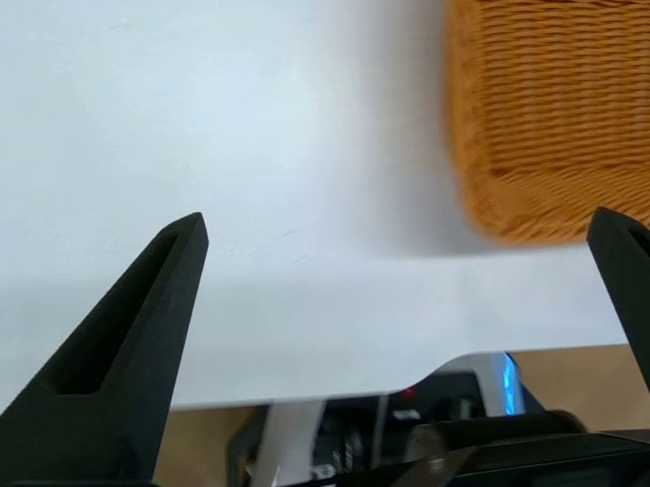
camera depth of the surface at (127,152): 33 cm.
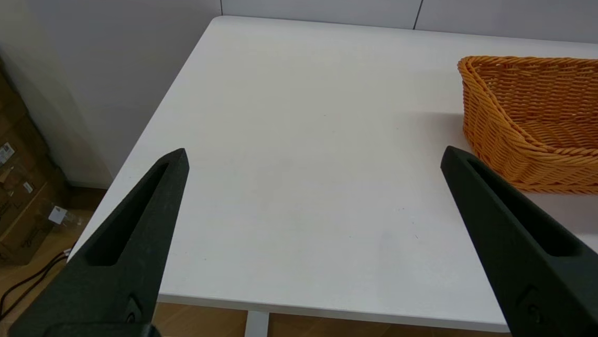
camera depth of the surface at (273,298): 29 cm.
